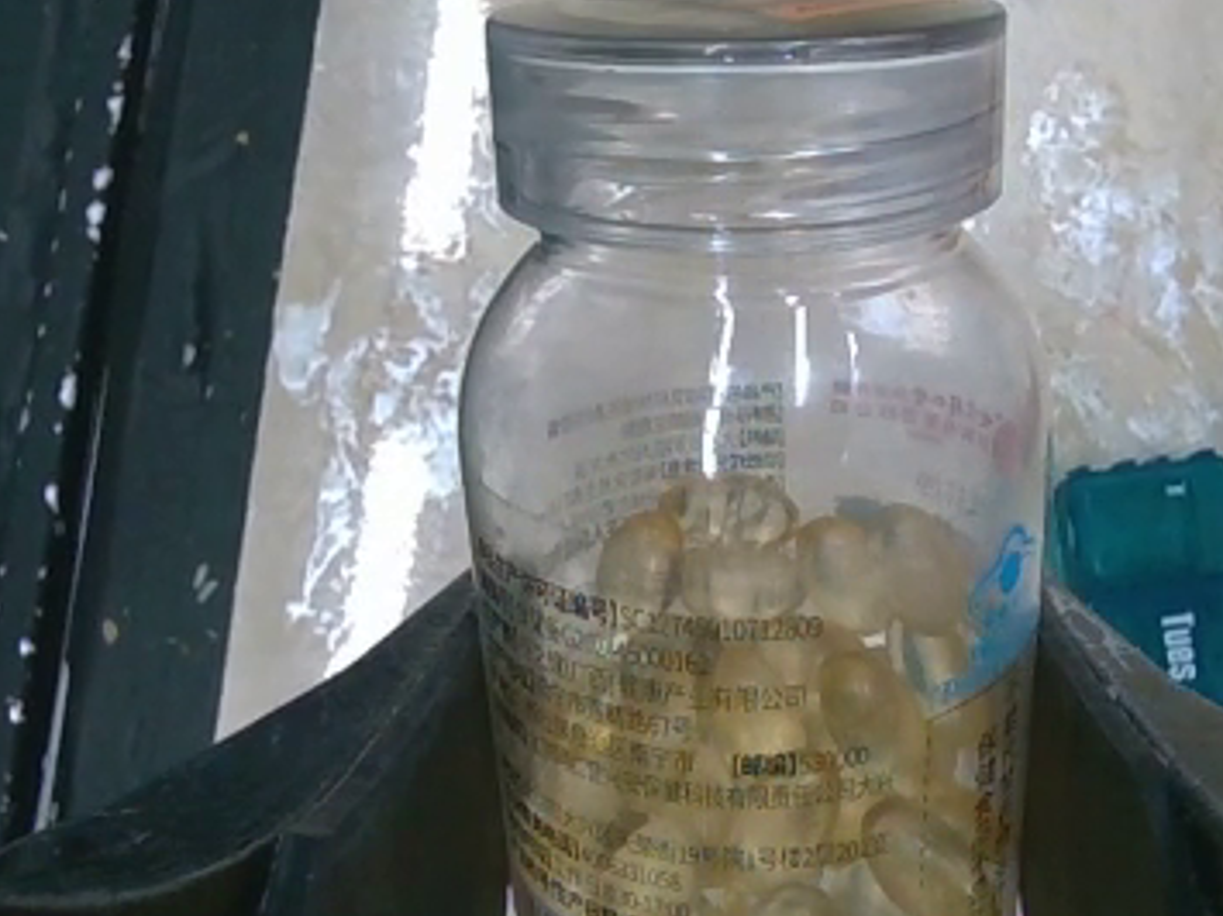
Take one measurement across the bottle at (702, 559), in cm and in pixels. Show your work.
Real size ≈ 4.8 cm
Endpoints: (473, 559), (1038, 559)
Apparent size = 1038 − 473 = 565 px
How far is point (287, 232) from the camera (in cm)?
31.5
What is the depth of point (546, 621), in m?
0.108
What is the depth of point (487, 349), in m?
0.110
